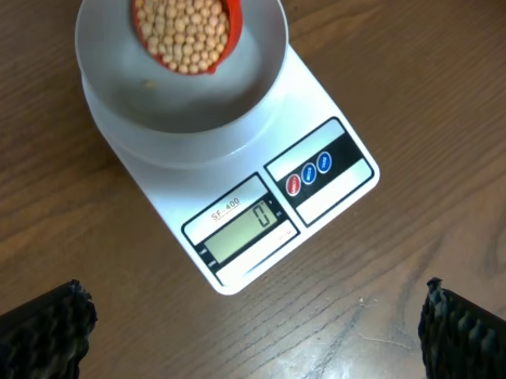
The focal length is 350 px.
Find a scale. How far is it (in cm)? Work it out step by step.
Position in the image: (246, 199)
Edge pixels: (146, 195), (311, 75)
Span in the image = sqrt((311 - 146)^2 + (195 - 75)^2) = 204 px
Actual span: about 14.9 cm
Depth = focal length * actual span / span in the image = 350 * 14.9 / 204 = 25.6 cm
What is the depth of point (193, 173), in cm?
24.8
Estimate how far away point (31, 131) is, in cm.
26.6
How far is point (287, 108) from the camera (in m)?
0.26
